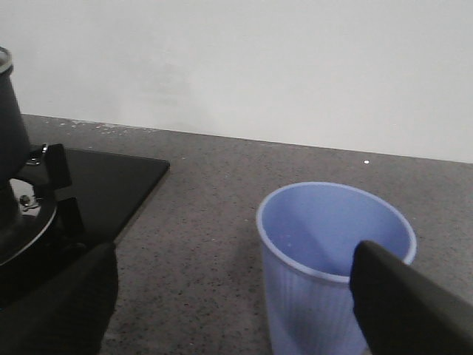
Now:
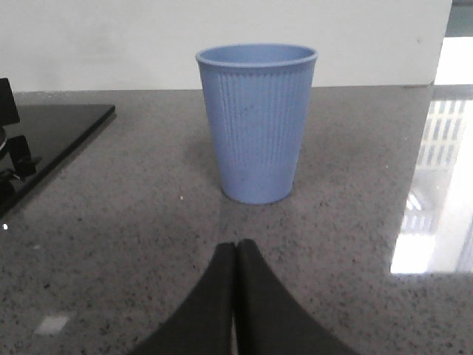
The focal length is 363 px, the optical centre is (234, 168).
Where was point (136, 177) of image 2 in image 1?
[177, 296]
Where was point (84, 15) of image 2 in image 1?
[150, 55]
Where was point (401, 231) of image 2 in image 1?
out of view
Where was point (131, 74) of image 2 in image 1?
[192, 117]
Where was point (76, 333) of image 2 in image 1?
out of view
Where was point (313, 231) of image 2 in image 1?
out of view
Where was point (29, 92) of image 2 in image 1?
[89, 122]
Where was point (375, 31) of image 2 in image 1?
out of view
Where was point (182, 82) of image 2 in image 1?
[244, 130]
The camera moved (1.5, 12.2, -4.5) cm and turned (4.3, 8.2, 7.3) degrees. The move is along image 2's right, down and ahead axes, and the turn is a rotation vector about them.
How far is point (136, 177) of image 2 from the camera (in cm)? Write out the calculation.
Same point in image 1: (177, 296)
Lens distortion: small
Corrected for the turn = (177, 296) rotated by (-4.3, -8.2, -7.3) degrees = (139, 342)
Shift in y = 342 − 177 = 165 px
Pixels from centre = 342 − 168 = 174 px
Depth = (focal length × move down − pixels from centre × move ahead) ÷ shift = (363 × 12.2 − 174 × (-4.5)) ÷ 165 = (4428.6 − (-783)) ÷ 165 = 5211.6 ÷ 165 = 31.6 cm
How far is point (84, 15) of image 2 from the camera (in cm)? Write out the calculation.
Same point in image 1: (150, 55)
Lens distortion: small
Corrected for the turn = (150, 55) rotated by (-4.3, -8.2, -7.3) degrees = (83, 95)
Shift in y = 95 − 15 = 80 px
Pixels from centre = 95 − 168 = -73 px
Depth = (focal length × move down − pixels from centre × move ahead) ÷ shift = (363 × 12.2 − (-73) × (-4.5)) ÷ 80 = (4428.6 − 328.5) ÷ 80 = 4100.1 ÷ 80 = 51.3 cm
